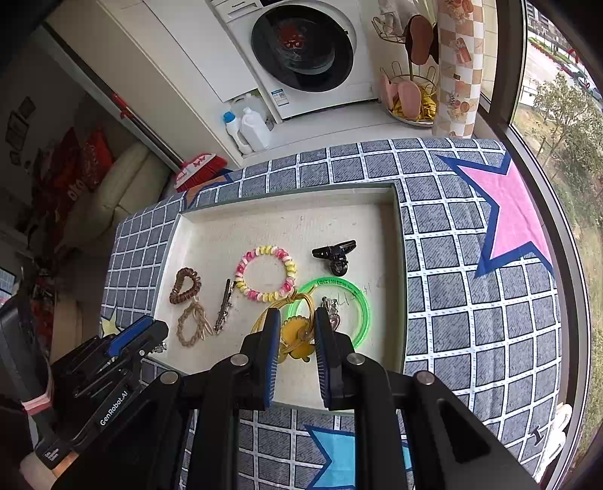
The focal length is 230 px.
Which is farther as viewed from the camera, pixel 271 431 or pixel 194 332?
pixel 194 332

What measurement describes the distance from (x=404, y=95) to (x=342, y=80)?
0.976ft

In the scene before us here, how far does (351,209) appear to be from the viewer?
0.814 feet

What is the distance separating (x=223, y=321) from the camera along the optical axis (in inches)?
9.68

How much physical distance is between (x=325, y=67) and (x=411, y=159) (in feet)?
2.93

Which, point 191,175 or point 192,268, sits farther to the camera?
point 191,175

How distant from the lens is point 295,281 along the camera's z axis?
238 mm

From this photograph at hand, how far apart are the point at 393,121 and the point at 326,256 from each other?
114.3 cm

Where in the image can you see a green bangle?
(358, 298)

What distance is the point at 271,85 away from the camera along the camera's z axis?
0.98 metres

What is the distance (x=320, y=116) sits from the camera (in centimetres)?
115.6

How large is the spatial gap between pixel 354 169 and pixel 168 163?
1266mm

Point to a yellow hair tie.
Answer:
[296,339]

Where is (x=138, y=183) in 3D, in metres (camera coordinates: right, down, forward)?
(-0.822, -0.388, 0.968)

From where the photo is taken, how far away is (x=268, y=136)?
1201 mm

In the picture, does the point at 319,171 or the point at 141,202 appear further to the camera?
the point at 141,202

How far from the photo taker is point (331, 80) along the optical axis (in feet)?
2.66

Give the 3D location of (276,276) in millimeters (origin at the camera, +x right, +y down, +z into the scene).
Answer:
(-20, 20, 248)

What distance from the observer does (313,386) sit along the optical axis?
19.4cm
